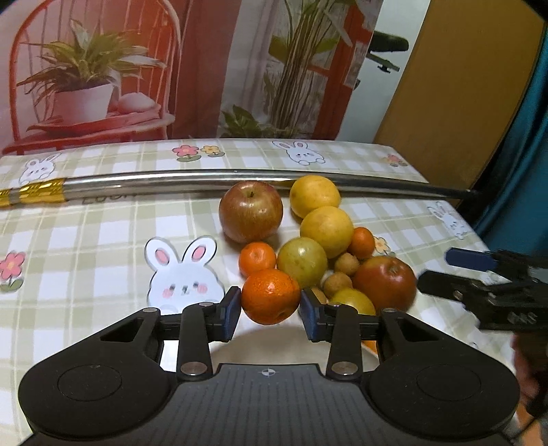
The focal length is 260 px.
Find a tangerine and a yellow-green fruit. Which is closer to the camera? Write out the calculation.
Tangerine: at (271, 296), depth ≈ 14.1 cm
Yellow-green fruit: at (328, 225), depth ≈ 25.1 cm
Comparison: 14.1 < 25.1
Answer: tangerine
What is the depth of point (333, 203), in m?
0.29
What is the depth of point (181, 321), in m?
0.09
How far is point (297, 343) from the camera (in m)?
0.19
